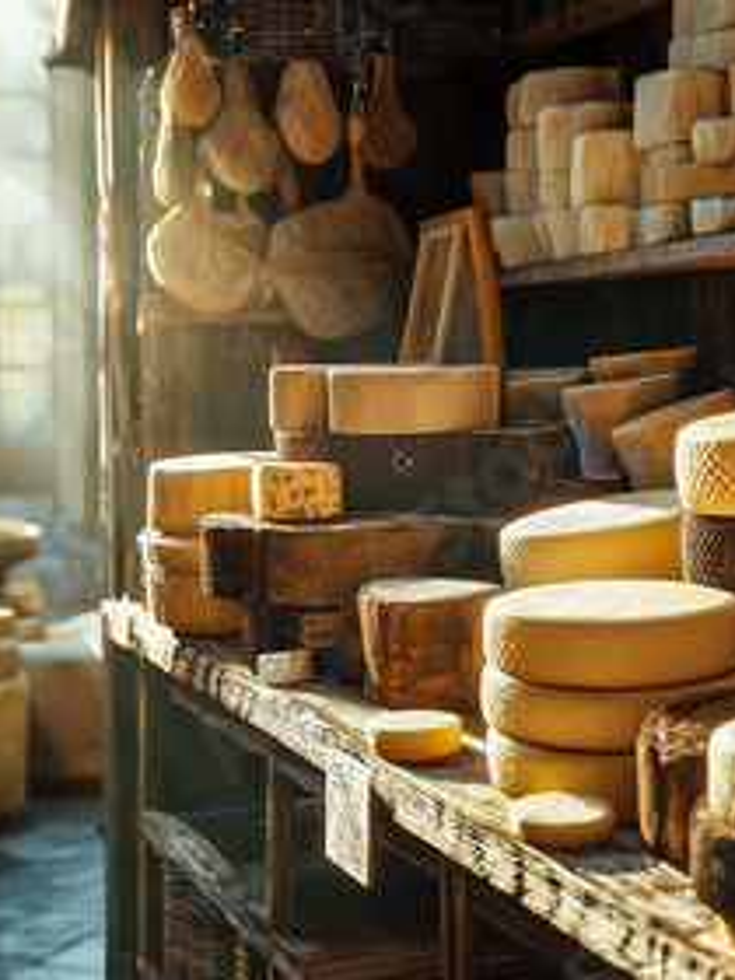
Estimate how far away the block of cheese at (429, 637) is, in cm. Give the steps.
Opposite edges: (357, 594), (500, 593)
Actual span: about 23.2 cm
Span in pixels = sqrt((500 - 357)^2 + (594 - 593)^2) = 143 px
Focal length: about 1560 px
Distance = focal length * actual span / span in pixels = 1560 * 23.2 / 143 = 253.1 cm
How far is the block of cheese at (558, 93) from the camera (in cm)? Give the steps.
Opposite edges: (506, 107), (620, 71)
Actual span: about 26.3 cm
Span in pixels = sqrt((620 - 506)^2 + (107 - 71)^2) = 120 px
Distance = focal length * actual span / span in pixels = 1560 * 26.3 / 120 = 341.9 cm
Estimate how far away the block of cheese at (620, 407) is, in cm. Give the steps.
Opposite edges: (560, 397), (677, 397)
Actual span: about 22.8 cm
Span in pixels = 677 - 560 = 117 px
Distance = focal length * actual span / span in pixels = 1560 * 22.8 / 117 = 304.0 cm
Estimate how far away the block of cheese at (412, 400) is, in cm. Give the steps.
Opposite edges: (326, 400), (500, 400)
Actual span: about 33.9 cm
Span in pixels = 500 - 326 = 174 px
Distance = focal length * actual span / span in pixels = 1560 * 33.9 / 174 = 303.9 cm
